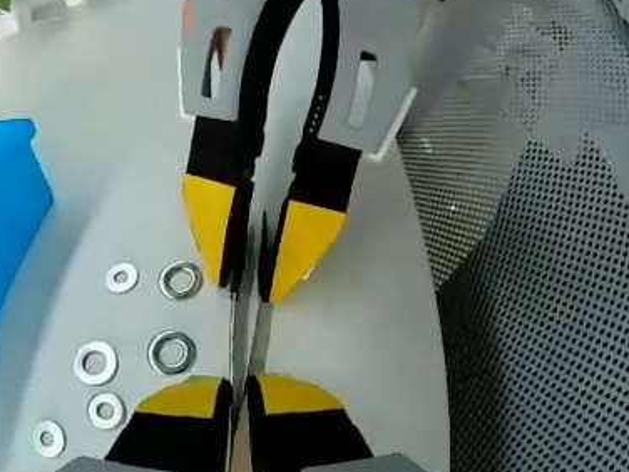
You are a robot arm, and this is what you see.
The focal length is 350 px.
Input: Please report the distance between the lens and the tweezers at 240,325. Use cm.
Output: 13.8
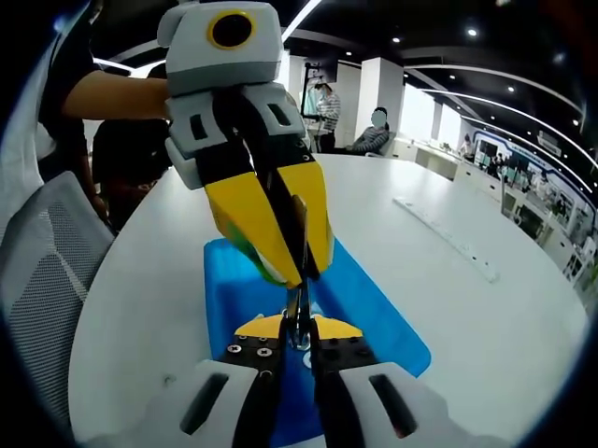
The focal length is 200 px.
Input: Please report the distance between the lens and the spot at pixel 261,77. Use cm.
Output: 10.3
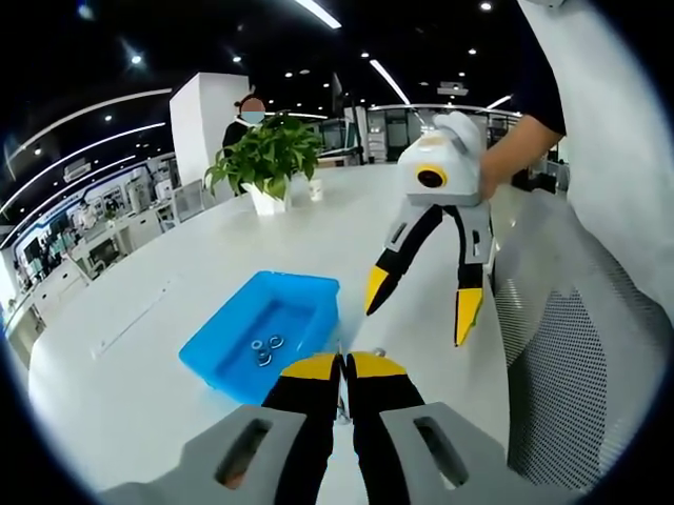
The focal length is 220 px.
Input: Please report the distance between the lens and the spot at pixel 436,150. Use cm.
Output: 15.4
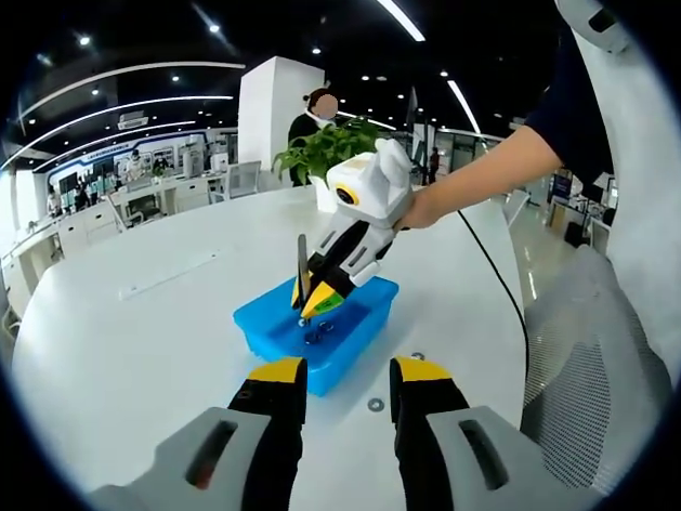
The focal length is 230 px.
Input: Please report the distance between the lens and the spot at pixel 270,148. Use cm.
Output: 285.2
